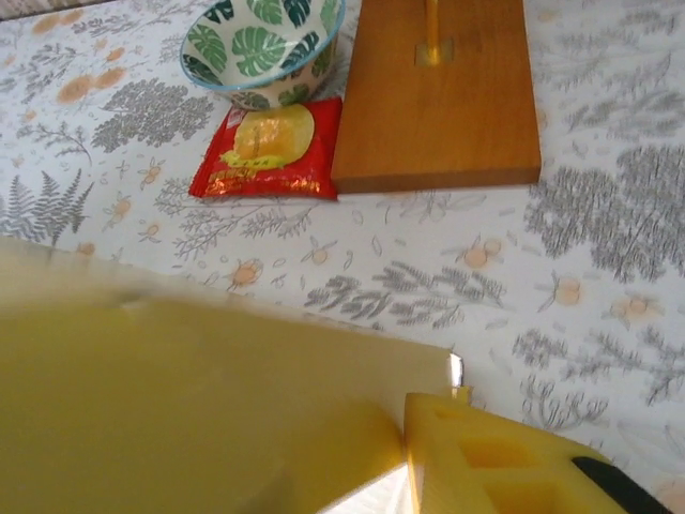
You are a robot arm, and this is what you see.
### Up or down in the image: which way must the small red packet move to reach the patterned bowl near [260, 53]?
up

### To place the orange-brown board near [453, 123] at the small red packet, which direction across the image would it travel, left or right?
left

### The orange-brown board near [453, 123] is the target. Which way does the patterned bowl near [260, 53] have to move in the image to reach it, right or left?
right

